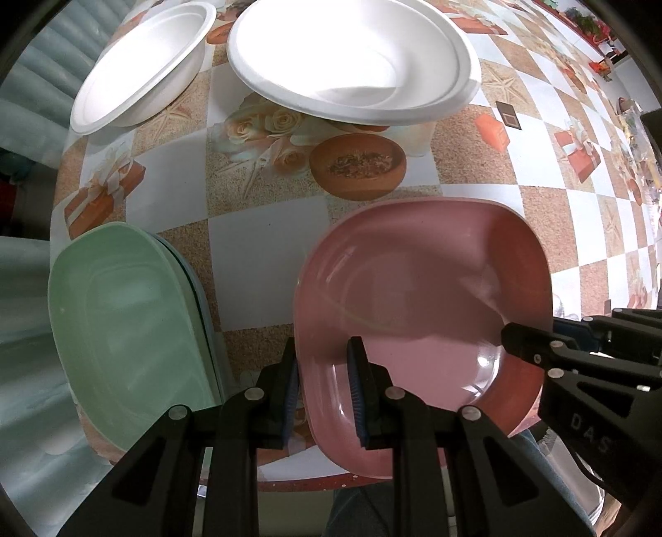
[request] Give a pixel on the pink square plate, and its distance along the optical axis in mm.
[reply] (418, 298), 138 mm
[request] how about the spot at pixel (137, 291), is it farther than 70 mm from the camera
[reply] Yes
